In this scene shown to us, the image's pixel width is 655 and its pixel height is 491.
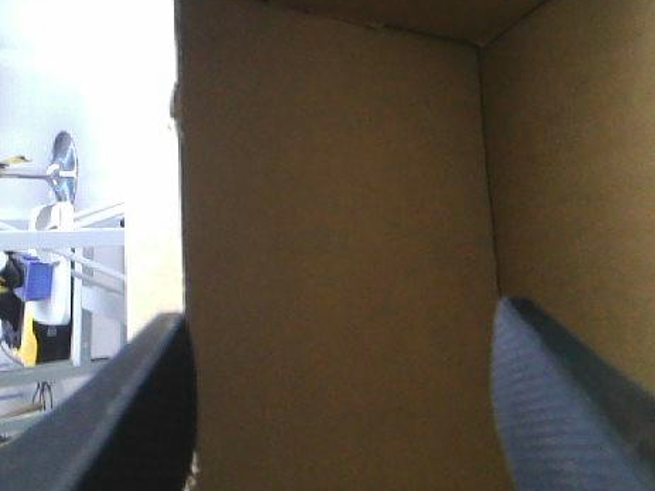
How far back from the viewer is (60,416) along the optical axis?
0.285 feet

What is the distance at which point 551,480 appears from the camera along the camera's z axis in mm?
96

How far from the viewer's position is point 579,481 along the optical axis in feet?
0.280

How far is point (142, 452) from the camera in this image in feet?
0.311

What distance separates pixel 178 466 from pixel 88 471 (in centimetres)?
3.7

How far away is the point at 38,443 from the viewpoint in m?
0.082

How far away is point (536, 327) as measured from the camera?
105 mm

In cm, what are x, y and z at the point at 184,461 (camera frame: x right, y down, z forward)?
(-2.2, 3.4, 11.5)

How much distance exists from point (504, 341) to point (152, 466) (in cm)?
5.4

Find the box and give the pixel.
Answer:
[326,194]

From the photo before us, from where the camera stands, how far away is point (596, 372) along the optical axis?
0.093 metres

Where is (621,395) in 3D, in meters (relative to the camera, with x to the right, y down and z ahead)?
(0.036, 0.018, 0.087)

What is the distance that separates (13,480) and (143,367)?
0.084 ft

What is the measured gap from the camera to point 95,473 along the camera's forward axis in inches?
3.09

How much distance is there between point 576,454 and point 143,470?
0.178 feet
